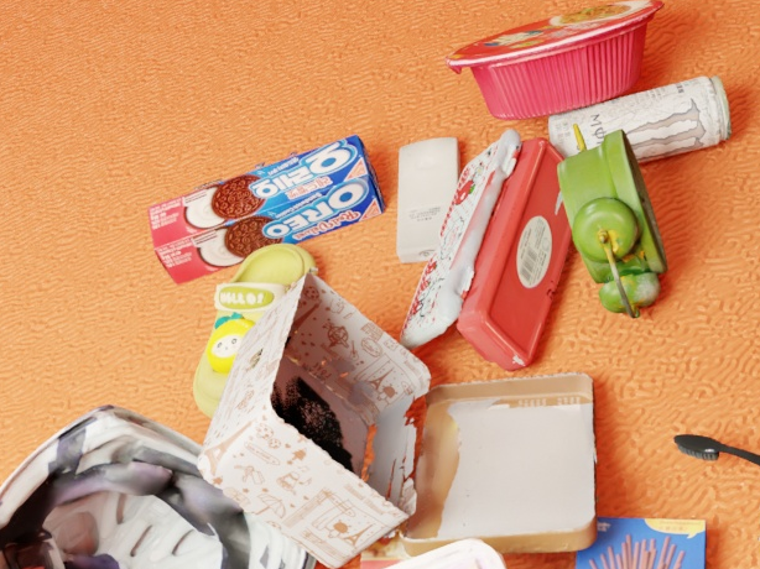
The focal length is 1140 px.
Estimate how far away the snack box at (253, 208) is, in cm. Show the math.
Edges: (154, 250), (374, 173)
Real size parallel to the image plane ≈ 21.0 cm
Size in the image = sqrt((374 - 154)^2 + (250 - 173)^2) = 233 px
Depth = focal length * real size / size in the image = 1140 * 21.0 / 233 = 102.7 cm
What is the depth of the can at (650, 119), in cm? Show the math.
Edges: (553, 146), (729, 103)
Real size parallel to the image plane ≈ 15.4 cm
Size in the image = sqrt((729 - 553)^2 + (146 - 103)^2) = 181 px
Depth = focal length * real size / size in the image = 1140 * 15.4 / 181 = 97.0 cm
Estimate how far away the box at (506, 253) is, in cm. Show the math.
Edges: (556, 149), (485, 359)
Real size parallel to the image plane ≈ 18.1 cm
Size in the image = sqrt((556 - 485)^2 + (359 - 149)^2) = 222 px
Depth = focal length * real size / size in the image = 1140 * 18.1 / 222 = 92.9 cm
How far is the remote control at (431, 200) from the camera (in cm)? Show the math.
Edges: (426, 139), (423, 263)
Real size parallel to the image plane ≈ 11.0 cm
Size in the image = sqrt((426 - 423)^2 + (263 - 139)^2) = 124 px
Depth = focal length * real size / size in the image = 1140 * 11.0 / 124 = 101.1 cm
